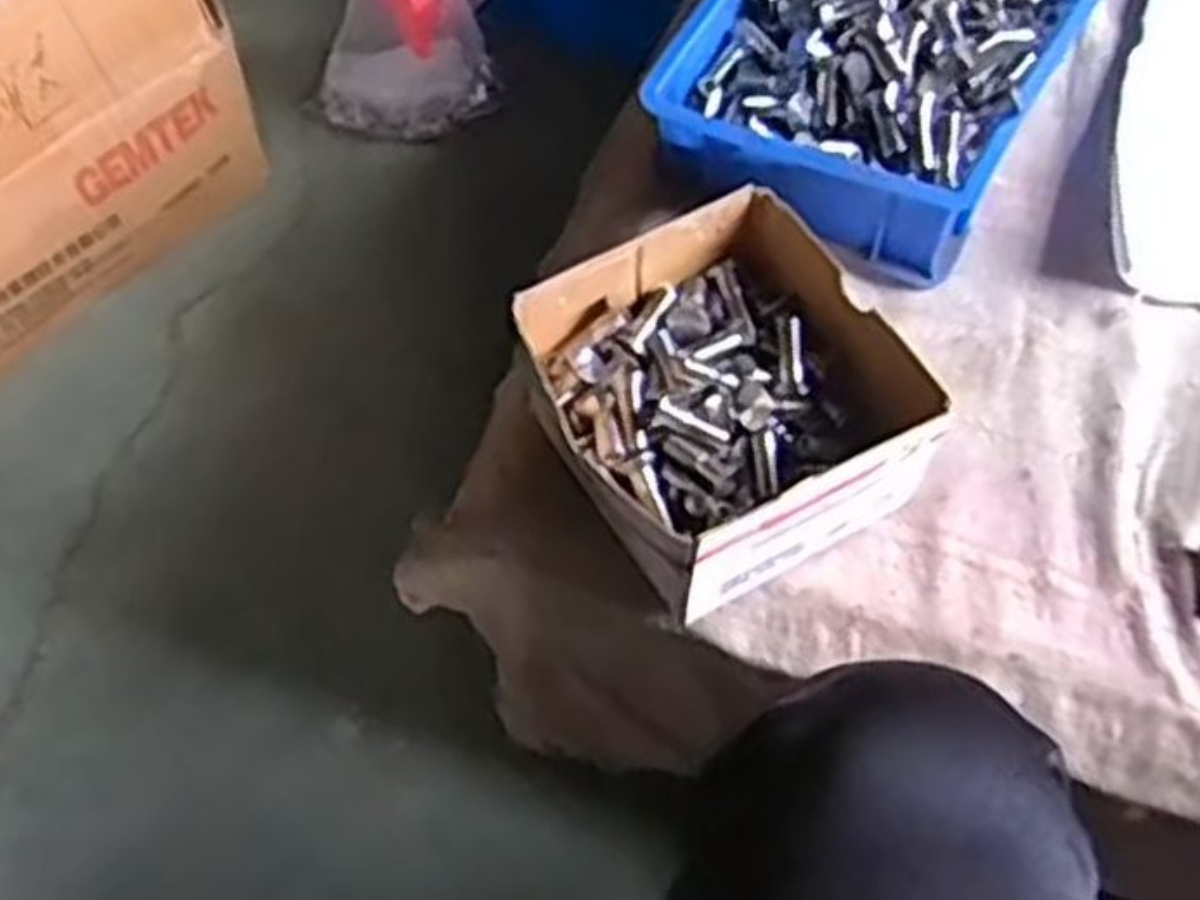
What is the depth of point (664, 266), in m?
0.546
